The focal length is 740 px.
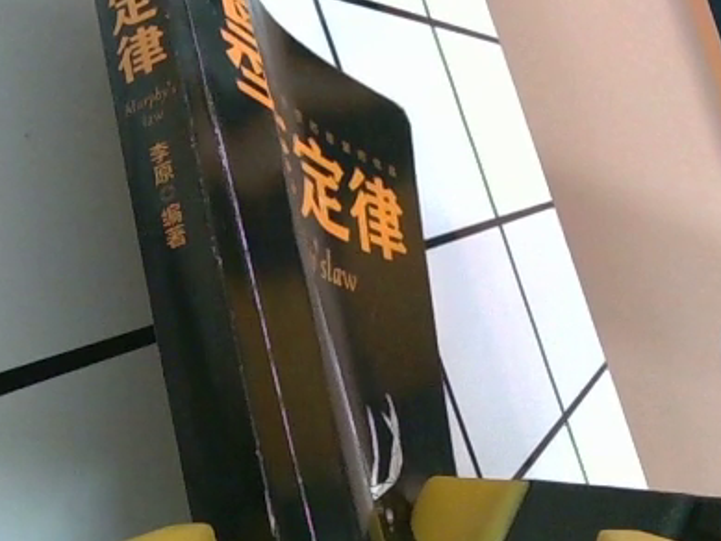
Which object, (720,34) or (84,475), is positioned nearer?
(84,475)

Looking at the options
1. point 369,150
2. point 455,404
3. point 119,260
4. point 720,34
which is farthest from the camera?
point 720,34

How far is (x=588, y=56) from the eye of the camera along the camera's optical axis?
1.583 feet

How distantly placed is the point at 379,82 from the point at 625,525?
19.2cm

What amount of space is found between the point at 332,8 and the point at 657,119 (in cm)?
27.9

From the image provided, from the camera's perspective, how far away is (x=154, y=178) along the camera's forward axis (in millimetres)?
117

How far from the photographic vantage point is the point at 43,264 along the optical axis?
147 millimetres

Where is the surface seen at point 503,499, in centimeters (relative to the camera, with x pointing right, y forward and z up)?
(3.4, 16.9, -5.4)

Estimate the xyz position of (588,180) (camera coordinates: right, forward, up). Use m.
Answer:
(0.155, 0.492, 0.061)

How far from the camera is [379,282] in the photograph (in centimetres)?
21.6

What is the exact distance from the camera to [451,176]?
1.050 feet

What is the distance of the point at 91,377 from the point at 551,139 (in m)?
0.413

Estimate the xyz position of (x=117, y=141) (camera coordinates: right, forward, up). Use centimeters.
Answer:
(-5.6, 17.2, 2.9)

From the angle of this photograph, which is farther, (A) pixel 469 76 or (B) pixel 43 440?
(A) pixel 469 76

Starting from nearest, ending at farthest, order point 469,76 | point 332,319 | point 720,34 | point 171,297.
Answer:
point 171,297 → point 332,319 → point 469,76 → point 720,34

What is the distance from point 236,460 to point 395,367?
4.29 inches

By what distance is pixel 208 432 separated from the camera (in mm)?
108

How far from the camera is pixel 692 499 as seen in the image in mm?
156

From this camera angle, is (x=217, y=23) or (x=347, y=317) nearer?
(x=217, y=23)

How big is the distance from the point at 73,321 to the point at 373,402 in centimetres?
8.1

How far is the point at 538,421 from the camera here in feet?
1.057

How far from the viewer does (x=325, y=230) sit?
7.86 inches

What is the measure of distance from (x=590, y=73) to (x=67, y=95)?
39.6cm
